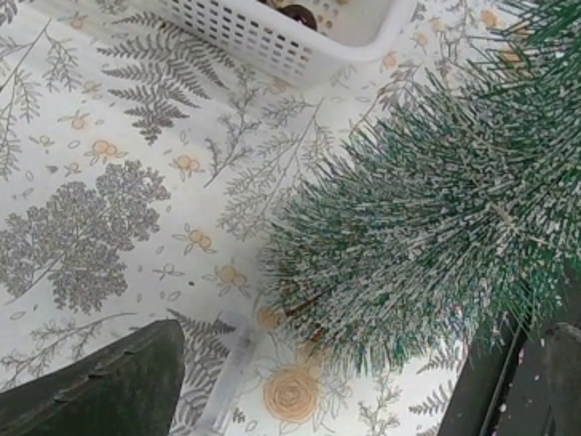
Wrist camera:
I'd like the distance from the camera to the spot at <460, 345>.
48.6 cm.

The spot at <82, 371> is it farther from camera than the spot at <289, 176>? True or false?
False.

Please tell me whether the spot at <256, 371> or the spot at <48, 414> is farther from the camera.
The spot at <256, 371>.

